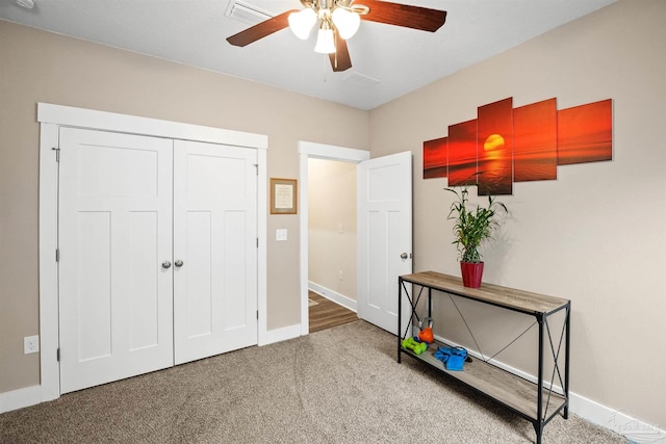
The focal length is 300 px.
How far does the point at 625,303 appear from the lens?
6.01ft

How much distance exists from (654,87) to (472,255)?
1415mm

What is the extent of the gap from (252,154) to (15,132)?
1660 millimetres

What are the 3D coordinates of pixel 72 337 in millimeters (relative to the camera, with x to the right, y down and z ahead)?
(-1946, 862, 2250)

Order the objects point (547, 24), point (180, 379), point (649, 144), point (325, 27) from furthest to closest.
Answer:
point (180, 379)
point (547, 24)
point (649, 144)
point (325, 27)

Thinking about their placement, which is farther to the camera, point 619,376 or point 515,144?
point 515,144

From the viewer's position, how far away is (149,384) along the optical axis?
237 centimetres

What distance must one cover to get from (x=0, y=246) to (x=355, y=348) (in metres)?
2.85

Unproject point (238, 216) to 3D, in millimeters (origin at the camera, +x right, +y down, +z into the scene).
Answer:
(-915, -51, 2928)

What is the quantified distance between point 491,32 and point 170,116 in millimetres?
2622

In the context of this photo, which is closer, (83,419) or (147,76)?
(83,419)

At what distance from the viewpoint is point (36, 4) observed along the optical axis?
6.22 ft

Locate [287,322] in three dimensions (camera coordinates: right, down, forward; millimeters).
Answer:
(-484, 1080, 3225)

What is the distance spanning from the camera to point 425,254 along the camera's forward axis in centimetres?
310

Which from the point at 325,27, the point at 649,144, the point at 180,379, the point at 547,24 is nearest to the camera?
the point at 325,27

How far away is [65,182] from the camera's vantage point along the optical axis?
7.25ft

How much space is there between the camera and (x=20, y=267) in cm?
209

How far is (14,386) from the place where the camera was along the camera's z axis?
2.08 metres

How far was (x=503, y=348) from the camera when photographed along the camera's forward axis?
8.02ft

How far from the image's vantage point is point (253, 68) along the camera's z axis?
2709mm

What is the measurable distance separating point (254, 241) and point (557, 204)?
254cm

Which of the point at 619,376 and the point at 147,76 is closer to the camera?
the point at 619,376

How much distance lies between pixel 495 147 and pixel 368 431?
7.54 ft
